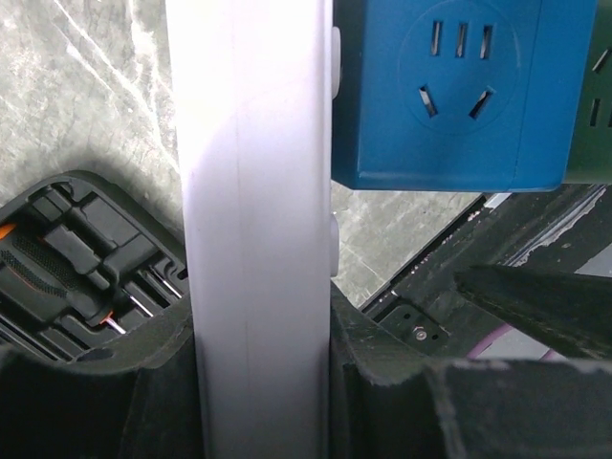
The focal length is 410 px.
Please tell me whether point (471, 139) or point (100, 85) is farther from the camera. Reply in plain English. Of point (471, 139) and point (100, 85), the one with the larger depth is point (100, 85).
Please tell me whether point (255, 217) or point (434, 175) is farther from the camera. Reply in plain English. Of point (255, 217) and point (434, 175), the one with the larger depth is point (434, 175).
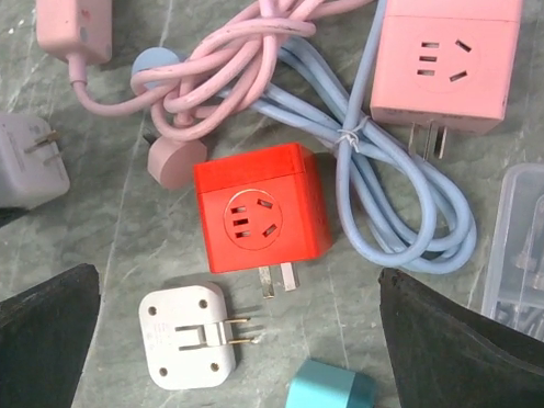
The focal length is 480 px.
Please tell me whether point (225, 204) or point (120, 187) is farther from the camera. Reply in plain English. Of point (225, 204) and point (120, 187), the one with the larger depth is point (120, 187).
Please tell me whether point (410, 83) or point (137, 225) is farther from the camera. Reply in plain English. Of point (410, 83) and point (137, 225), the one with the larger depth is point (137, 225).
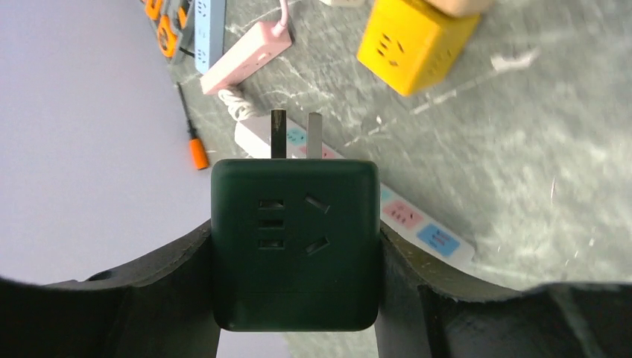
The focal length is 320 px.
Please tell me whether point (527, 62) or point (466, 176) is farther from the camera. Reply in plain English. Of point (527, 62) and point (466, 176), the one with the larger depth is point (466, 176).
Please tell me whether point (226, 317) or point (557, 266) is farther from the camera. Reply in plain English. Of point (226, 317) and point (557, 266), the one with the larger depth is point (557, 266).
